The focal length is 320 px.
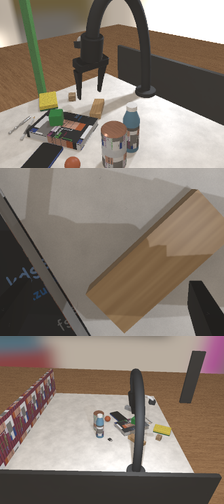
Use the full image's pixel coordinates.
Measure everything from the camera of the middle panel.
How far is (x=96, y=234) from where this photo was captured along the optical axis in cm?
24.4

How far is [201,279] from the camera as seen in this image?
247 mm

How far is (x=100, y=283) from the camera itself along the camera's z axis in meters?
0.229

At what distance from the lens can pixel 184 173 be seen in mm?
231

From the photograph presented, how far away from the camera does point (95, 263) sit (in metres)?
0.249

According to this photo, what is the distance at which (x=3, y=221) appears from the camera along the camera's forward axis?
220 millimetres

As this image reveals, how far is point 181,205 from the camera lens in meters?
0.214

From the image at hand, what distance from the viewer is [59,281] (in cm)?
25.4
